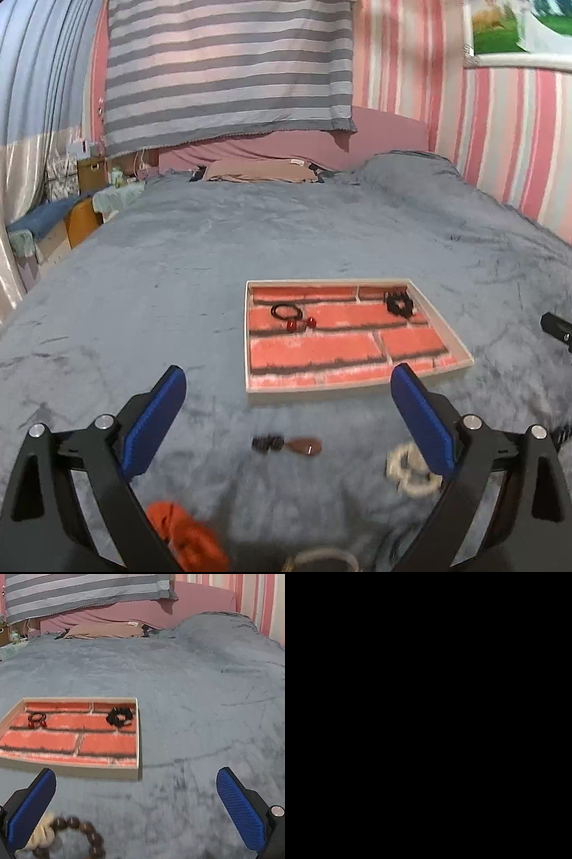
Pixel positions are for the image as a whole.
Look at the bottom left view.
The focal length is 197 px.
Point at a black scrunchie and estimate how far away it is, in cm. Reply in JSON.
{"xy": [120, 717], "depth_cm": 48.3}
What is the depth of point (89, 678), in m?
0.71
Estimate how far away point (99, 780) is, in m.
0.32
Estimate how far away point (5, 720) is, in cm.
41.5
